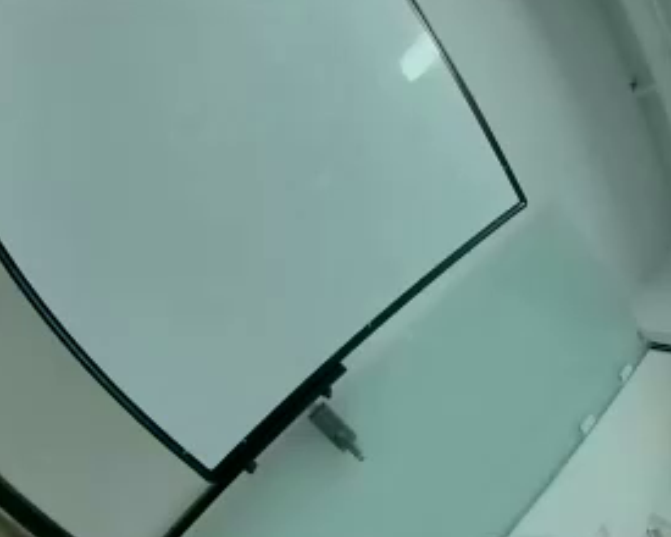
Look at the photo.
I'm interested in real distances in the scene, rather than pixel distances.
For the log: distance between the spot at pixel (613, 106) and the spot at pixel (254, 421)? 219.0 cm
Compare the depth of the whiteboard at pixel (191, 120) and the spot at pixel (528, 323). Which is farther? the spot at pixel (528, 323)
